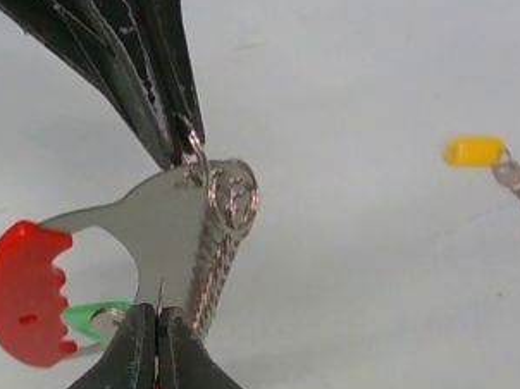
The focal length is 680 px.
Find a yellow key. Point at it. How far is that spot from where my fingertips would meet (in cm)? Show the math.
Where the fingertips would meet: pixel (157, 321), depth ≈ 14.9 cm
Yellow key: pixel (467, 150), depth ≈ 50.5 cm
Ahead = object depth − fingertip depth = 50.5 − 14.9 = 35.6 cm
Right of the fingertips ≈ 23.1 cm
Down from the fingertips ≈ -8.8 cm
Total distance = √(ahead² + right² + down²) = √(35.6² + 23.1² + (-8.8)²) = 43.3 cm
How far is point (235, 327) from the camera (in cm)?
42.1
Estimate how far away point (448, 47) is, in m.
0.578
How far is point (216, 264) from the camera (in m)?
0.213
